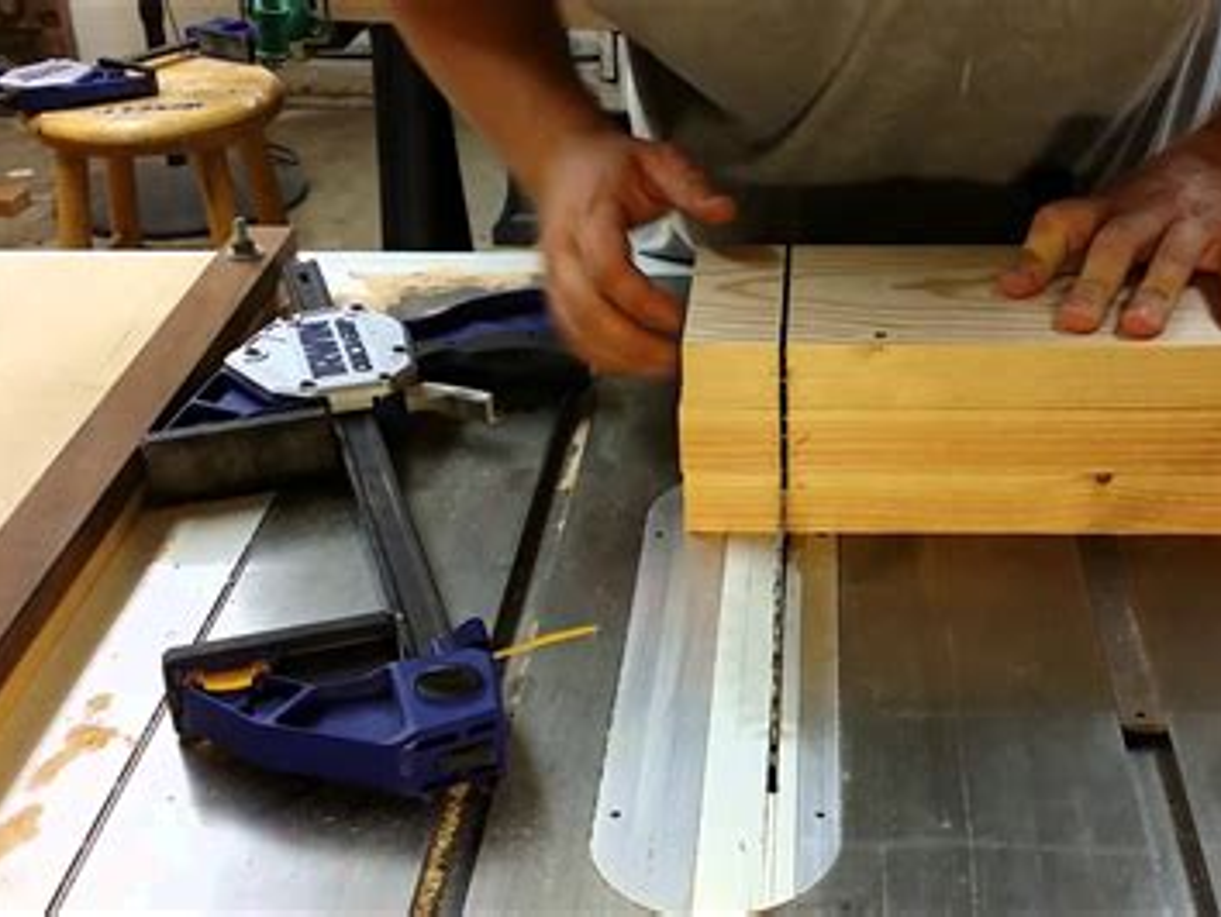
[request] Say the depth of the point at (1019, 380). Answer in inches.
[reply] About 54 in.
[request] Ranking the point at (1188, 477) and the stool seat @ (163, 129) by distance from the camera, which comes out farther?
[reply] The stool seat @ (163, 129).
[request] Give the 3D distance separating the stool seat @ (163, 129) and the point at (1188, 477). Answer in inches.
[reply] About 77 in.
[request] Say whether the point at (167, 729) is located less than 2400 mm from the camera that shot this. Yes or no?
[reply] Yes.
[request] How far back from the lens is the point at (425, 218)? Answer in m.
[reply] About 2.66 m.
